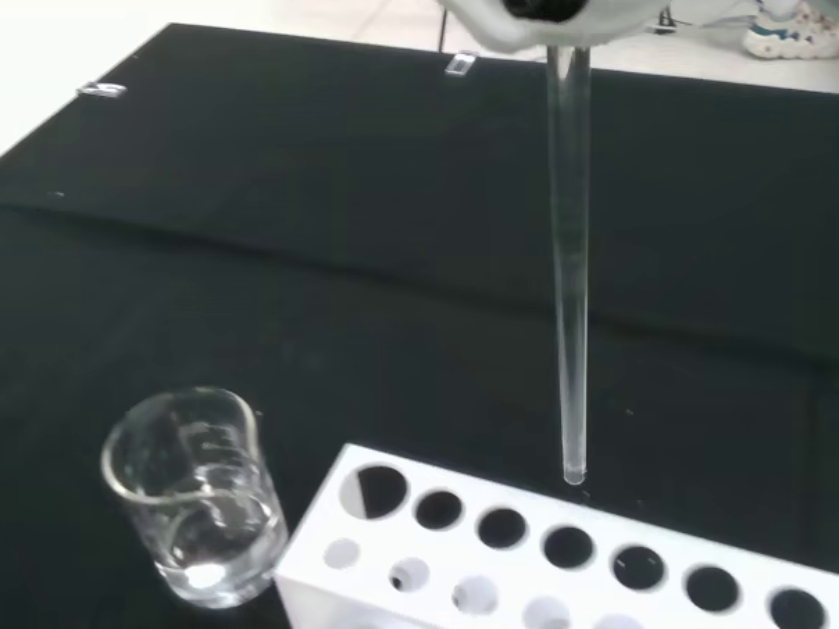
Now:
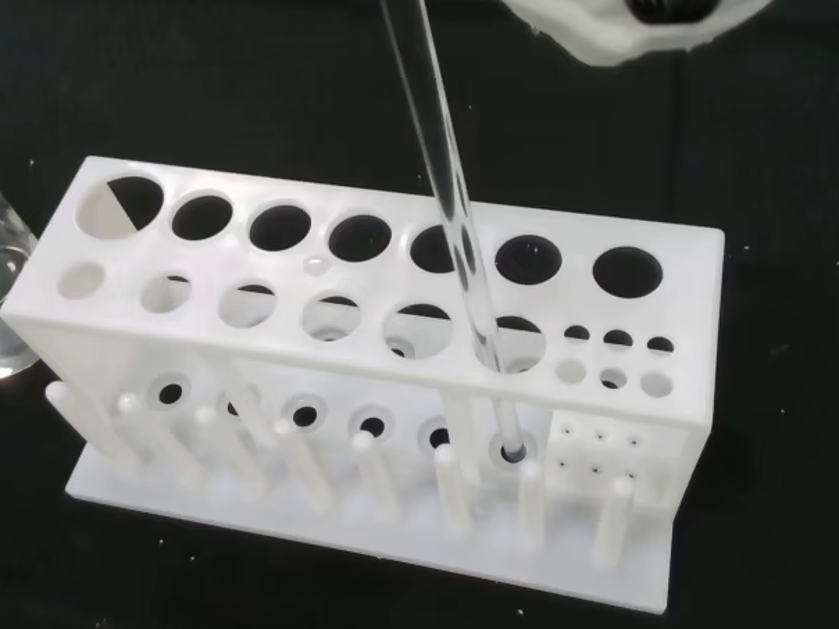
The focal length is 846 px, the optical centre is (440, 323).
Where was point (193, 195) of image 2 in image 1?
[432, 490]
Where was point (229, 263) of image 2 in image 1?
[460, 555]
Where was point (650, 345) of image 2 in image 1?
out of view
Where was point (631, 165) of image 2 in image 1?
[771, 487]
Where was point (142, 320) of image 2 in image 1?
[387, 595]
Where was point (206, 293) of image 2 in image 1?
[442, 580]
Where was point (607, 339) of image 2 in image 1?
out of view
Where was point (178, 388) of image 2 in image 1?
out of view
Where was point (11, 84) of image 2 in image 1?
[246, 344]
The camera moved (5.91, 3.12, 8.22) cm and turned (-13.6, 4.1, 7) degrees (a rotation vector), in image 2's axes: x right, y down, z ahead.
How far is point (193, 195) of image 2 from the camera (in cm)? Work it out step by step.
Match in image 1: (432, 490)
Lens distortion: small
Corrected for the turn = (432, 490) rotated by (13.6, -4.1, -7) degrees = (380, 291)
Shift in x = 380 - 193 = 187 px
Pixels from centre = 380 - 440 = -60 px
Depth = (focal length * move right - pixels from centre * move ahead) / shift = (846 * 5.91 - (-60) * 8.22) / 187 = (4999.86 - (-493.2)) / 187 = 5493.06 / 187 = 29.4 cm
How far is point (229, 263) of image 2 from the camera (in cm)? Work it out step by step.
Match in image 1: (460, 555)
Lens distortion: small
Corrected for the turn = (460, 555) rotated by (13.6, -4.1, -7) degrees = (415, 349)
Shift in x = 415 - 229 = 186 px
Pixels from centre = 415 - 440 = -25 px
Depth = (focal length * move right - pixels from centre * move ahead) / shift = (846 * 5.91 - (-25) * 8.22) / 186 = (4999.86 - (-205.5)) / 186 = 5205.36 / 186 = 28.0 cm
